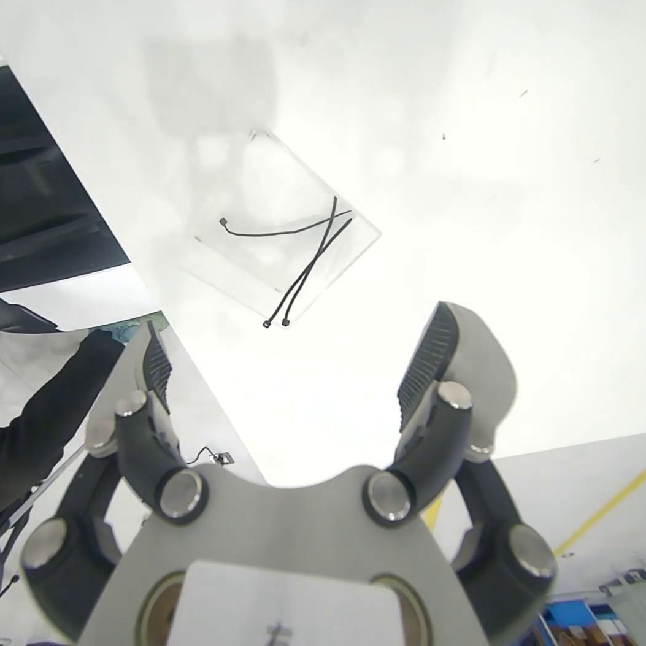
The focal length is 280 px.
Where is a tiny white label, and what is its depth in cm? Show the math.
Pixel: (226, 604)
Endpoints: (178, 603), (399, 603)
Size in pixels = 399 - 178 = 221 px
True size ≈ 3.6 cm
Distance = focal length · true size / size in pixels = 280 · 3.6 / 221 = 4.6 cm
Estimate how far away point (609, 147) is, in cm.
18.0
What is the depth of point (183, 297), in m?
0.228
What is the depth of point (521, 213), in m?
0.202
